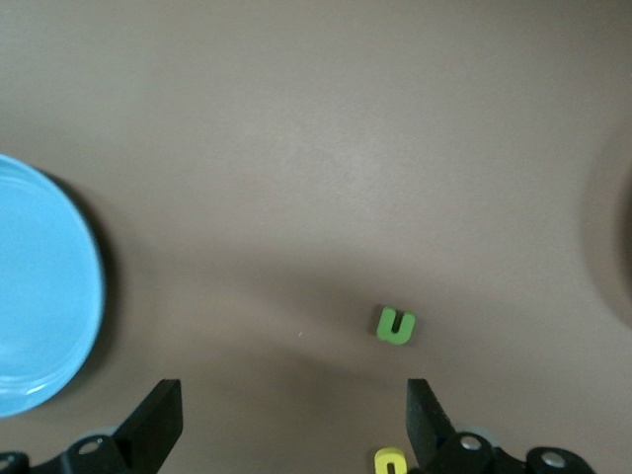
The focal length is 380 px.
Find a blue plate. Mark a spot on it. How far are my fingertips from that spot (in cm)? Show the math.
Where the fingertips would meet: pixel (295, 386), depth ≈ 16.4 cm
Blue plate: pixel (51, 274), depth ≈ 29.4 cm
Ahead = object depth - fingertip depth = 29.4 - 16.4 = 13.0 cm
Right of the fingertips ≈ -19.7 cm
Down from the fingertips ≈ -3.7 cm
Distance = √(ahead² + right² + down²) = √(13.0² + (-19.7)² + (-3.7)²) = 23.9 cm
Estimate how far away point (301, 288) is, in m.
0.287
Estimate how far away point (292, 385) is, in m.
0.293
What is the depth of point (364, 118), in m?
0.275
